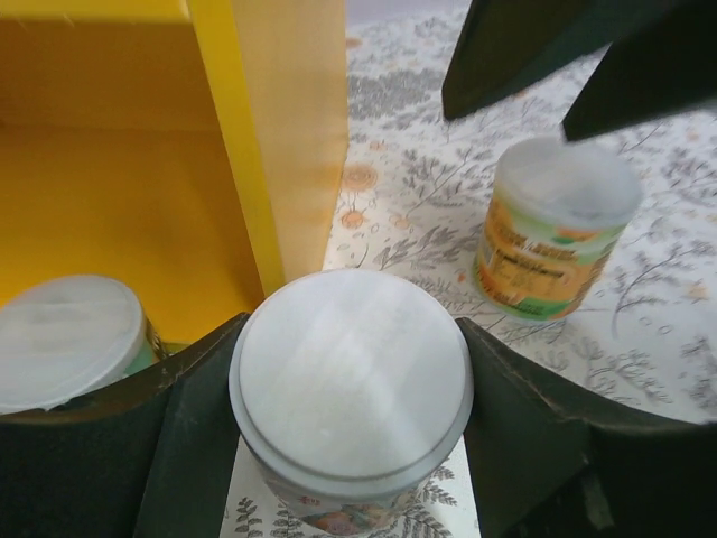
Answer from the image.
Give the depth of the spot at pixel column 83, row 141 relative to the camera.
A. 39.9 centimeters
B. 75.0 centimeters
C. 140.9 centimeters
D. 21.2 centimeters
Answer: A
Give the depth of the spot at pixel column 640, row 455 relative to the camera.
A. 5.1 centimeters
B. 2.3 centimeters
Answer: A
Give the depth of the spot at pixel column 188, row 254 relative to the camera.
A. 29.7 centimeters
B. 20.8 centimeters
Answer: A
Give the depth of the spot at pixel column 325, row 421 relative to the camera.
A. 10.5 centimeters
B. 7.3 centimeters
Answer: A
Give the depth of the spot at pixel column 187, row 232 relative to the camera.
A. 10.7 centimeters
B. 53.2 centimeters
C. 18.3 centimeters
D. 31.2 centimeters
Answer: D
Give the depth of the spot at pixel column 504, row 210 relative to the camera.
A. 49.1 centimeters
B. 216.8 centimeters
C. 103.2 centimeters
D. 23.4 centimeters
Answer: D
